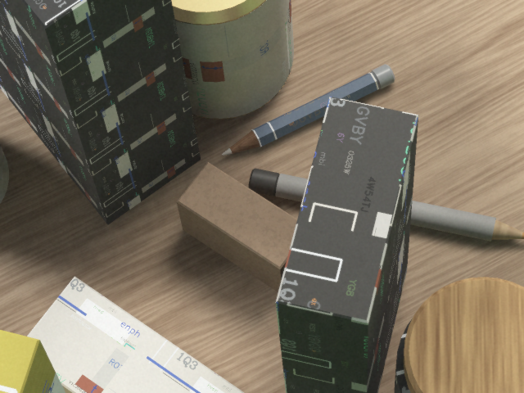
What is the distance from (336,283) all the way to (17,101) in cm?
27.3

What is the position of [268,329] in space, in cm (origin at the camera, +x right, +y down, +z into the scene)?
(0.3, 6.4, 91.4)

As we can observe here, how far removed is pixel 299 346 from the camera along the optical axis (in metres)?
0.773

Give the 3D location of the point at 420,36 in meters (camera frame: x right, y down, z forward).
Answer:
(0.081, -0.082, 0.971)

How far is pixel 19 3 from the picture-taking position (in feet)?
2.495

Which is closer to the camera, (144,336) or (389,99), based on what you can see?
(144,336)

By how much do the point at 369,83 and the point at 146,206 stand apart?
0.417 ft

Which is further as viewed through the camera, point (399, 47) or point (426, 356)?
point (399, 47)

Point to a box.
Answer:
[348,251]

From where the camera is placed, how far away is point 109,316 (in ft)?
2.899

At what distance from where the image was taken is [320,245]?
73.6cm

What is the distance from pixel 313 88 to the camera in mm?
962

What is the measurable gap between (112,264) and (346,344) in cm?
20.7

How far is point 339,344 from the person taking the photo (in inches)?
29.79

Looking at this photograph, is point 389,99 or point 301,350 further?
point 389,99

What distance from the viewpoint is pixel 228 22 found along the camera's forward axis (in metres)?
0.860

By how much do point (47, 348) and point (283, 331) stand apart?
6.39 inches

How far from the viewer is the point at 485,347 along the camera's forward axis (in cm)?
76.0
